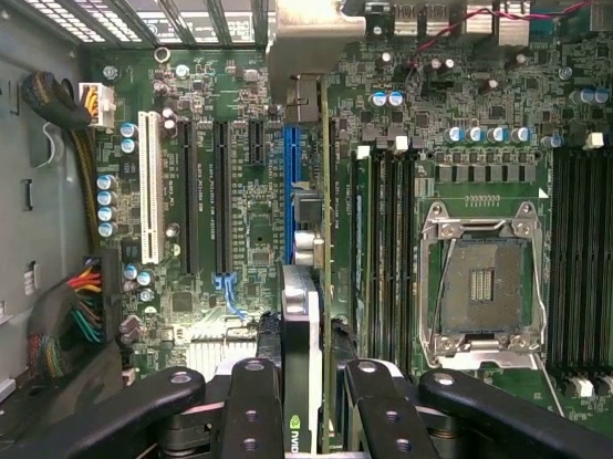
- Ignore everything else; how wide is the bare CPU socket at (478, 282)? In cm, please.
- Around 7.4 cm.
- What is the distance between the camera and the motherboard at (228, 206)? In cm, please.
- Around 25.1 cm.
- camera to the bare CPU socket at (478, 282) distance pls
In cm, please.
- Around 26.5 cm.
